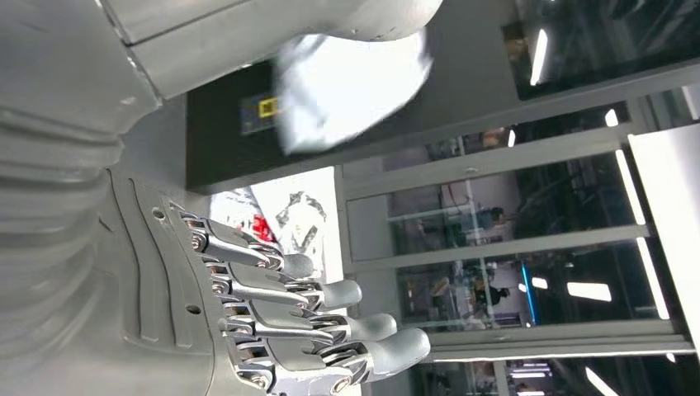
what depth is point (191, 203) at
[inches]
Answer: The camera is separated from point (191, 203) by 18.0 in.
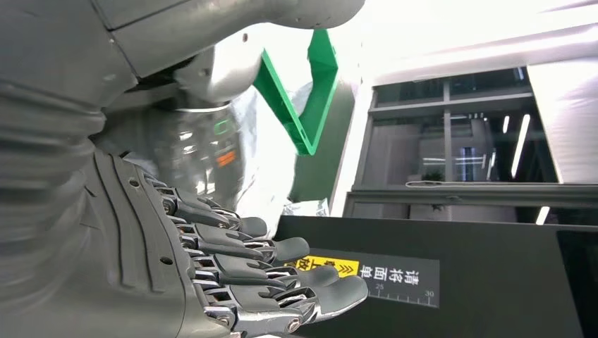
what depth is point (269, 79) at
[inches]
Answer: The camera is separated from point (269, 79) by 17.4 in.
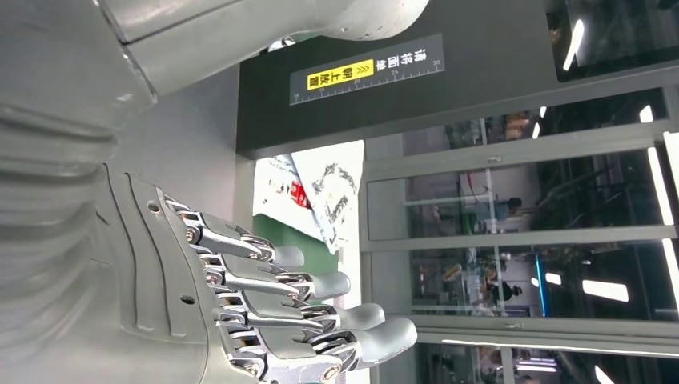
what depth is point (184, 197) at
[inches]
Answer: The camera is separated from point (184, 197) by 16.1 in.
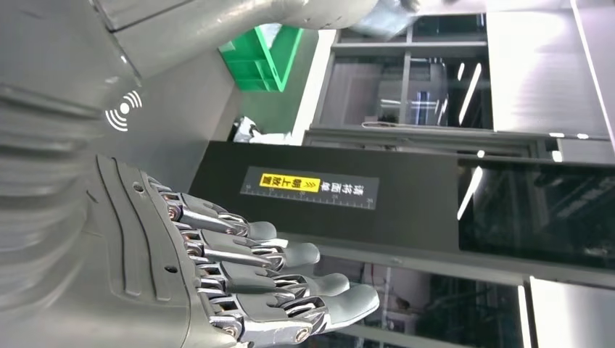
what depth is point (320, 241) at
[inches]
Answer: The camera is separated from point (320, 241) by 16.5 in.
